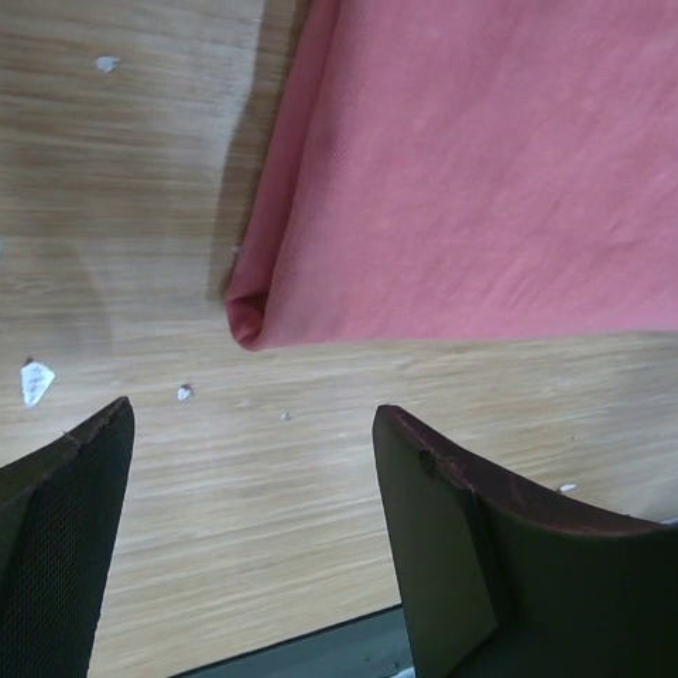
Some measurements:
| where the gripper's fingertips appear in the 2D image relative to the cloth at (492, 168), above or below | below |
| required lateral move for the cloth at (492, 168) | right |
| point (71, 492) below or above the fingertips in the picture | below |
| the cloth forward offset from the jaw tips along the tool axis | 6.3 cm |
